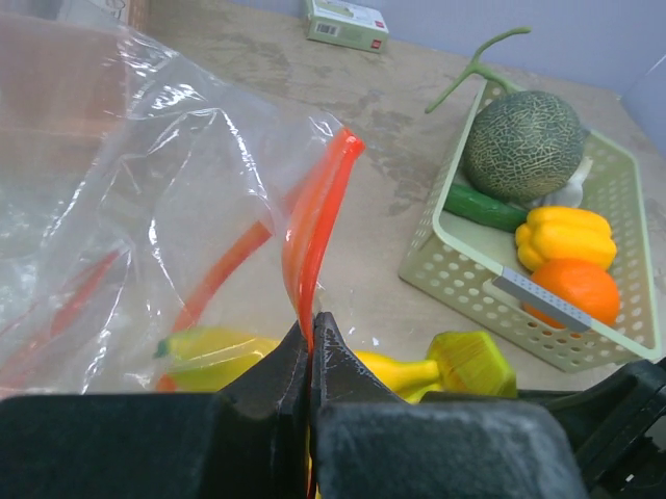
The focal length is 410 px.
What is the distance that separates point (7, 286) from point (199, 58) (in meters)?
0.31

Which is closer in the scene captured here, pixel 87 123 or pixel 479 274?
pixel 479 274

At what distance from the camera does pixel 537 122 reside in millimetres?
376

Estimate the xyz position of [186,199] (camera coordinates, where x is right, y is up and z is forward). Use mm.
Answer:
(-129, 46, 343)

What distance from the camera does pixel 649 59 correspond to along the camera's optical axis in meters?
0.74

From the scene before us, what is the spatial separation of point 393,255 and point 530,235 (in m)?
0.15

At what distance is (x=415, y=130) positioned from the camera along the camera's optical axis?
504mm

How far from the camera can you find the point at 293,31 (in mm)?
536

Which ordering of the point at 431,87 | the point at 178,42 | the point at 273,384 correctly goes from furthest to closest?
the point at 431,87
the point at 178,42
the point at 273,384

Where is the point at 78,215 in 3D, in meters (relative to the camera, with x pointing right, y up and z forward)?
(-0.198, 0.029, 0.305)

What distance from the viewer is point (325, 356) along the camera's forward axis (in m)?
0.10

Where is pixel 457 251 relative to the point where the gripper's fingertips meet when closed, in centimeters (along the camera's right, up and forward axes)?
(9.6, 2.6, 15.0)

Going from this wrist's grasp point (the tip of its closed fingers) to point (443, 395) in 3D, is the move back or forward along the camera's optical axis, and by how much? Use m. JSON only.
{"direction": "forward", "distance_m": 0.074}

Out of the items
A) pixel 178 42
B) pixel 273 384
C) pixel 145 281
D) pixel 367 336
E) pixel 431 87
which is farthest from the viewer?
pixel 431 87

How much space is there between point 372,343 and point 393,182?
7.46 inches

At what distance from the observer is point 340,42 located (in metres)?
0.55

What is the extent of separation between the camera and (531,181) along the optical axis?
1.293 ft

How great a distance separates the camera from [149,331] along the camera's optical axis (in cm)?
27.8

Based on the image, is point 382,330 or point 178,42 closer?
point 382,330

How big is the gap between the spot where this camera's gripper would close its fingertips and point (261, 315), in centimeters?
17.2

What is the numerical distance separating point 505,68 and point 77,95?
64.2cm

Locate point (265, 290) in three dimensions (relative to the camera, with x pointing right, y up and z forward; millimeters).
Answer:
(-57, -30, 322)

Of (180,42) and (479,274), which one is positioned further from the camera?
(180,42)

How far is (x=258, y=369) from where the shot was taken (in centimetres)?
9.3

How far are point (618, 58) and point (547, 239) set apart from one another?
1.859 feet

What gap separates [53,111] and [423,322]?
1.165ft

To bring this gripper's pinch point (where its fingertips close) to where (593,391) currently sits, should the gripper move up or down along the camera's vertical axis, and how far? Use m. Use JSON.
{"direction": "down", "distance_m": 0.029}
